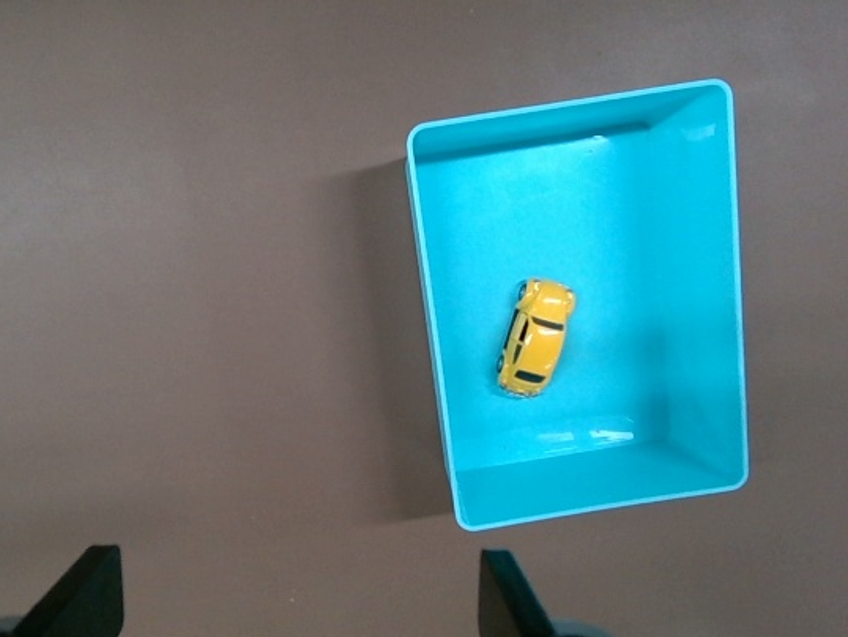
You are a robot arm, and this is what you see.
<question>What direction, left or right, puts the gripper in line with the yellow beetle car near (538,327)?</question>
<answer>Right.</answer>
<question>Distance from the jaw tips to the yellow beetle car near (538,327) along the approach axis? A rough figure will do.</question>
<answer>38 cm.</answer>
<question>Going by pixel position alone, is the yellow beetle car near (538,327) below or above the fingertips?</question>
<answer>Above.</answer>
